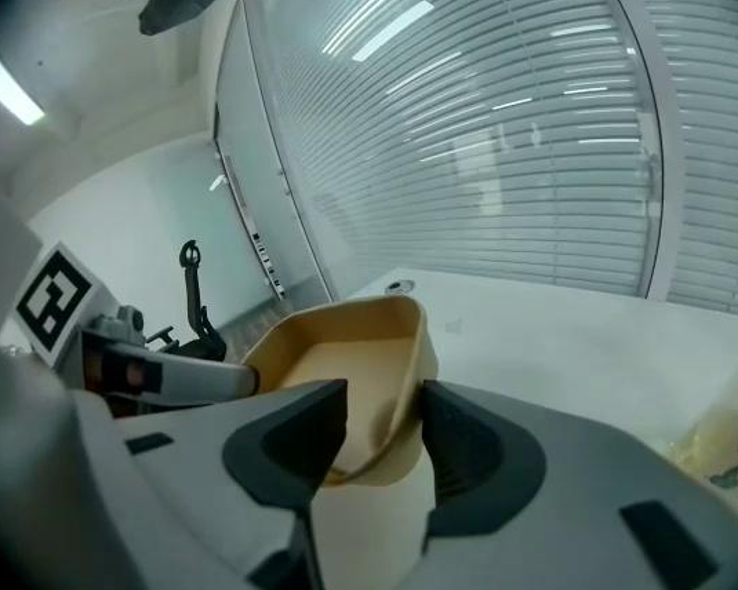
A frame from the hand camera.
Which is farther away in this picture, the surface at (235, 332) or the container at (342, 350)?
The surface at (235, 332).

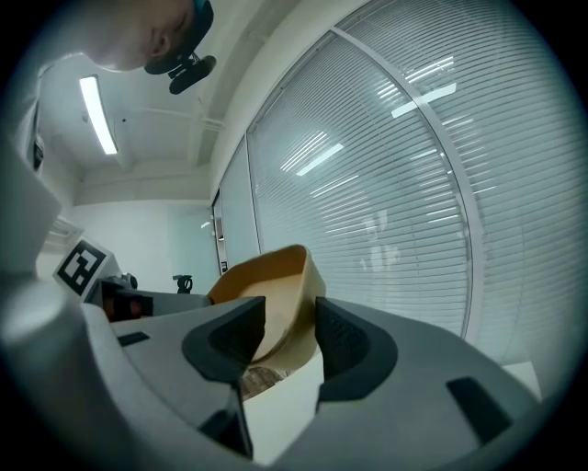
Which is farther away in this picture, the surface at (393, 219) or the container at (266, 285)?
The surface at (393, 219).

